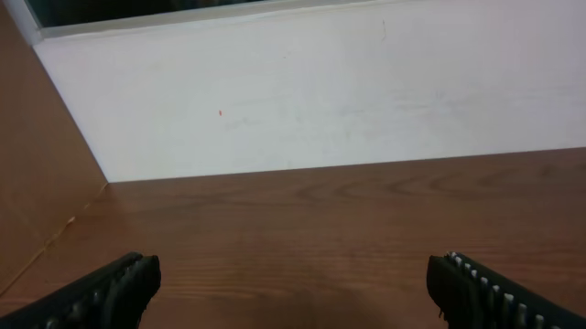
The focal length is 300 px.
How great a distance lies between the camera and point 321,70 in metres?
0.618

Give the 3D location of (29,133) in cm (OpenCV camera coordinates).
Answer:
(-53.2, -6.3, 58.9)

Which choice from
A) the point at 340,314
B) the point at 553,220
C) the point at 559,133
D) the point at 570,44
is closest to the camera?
the point at 340,314

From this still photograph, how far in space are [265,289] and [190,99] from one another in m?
0.435

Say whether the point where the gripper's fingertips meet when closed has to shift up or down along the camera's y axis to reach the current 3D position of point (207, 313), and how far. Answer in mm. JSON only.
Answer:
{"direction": "down", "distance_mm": 190}

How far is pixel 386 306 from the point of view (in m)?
0.424

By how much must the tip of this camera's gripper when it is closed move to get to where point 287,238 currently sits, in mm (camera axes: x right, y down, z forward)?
(-14, 103, 462)

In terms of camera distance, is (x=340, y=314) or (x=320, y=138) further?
(x=320, y=138)

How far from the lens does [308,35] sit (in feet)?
1.910

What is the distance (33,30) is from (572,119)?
117.4 centimetres

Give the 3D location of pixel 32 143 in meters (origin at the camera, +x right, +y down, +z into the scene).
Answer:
(-0.531, -0.045, 0.594)

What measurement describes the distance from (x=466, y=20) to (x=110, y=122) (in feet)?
2.600

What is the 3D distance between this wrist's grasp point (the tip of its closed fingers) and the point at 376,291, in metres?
0.404

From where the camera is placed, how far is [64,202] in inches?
25.79

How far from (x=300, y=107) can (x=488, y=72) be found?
1.301ft

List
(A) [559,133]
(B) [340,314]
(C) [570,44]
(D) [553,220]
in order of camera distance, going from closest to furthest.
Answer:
1. (B) [340,314]
2. (D) [553,220]
3. (C) [570,44]
4. (A) [559,133]

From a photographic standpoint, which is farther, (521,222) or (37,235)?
(37,235)

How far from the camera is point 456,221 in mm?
547

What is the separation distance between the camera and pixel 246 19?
0.572 metres

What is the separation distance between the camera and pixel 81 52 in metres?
0.613

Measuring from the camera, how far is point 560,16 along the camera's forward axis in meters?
0.552

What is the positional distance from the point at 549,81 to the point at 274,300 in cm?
70.2

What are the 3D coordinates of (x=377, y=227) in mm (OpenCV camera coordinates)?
(154, 116, 556)

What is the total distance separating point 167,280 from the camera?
50.3cm

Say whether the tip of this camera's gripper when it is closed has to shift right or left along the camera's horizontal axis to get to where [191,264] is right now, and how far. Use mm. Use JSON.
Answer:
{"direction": "left", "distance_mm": 183}

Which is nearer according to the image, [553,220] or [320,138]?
[553,220]

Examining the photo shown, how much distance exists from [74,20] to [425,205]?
830 mm
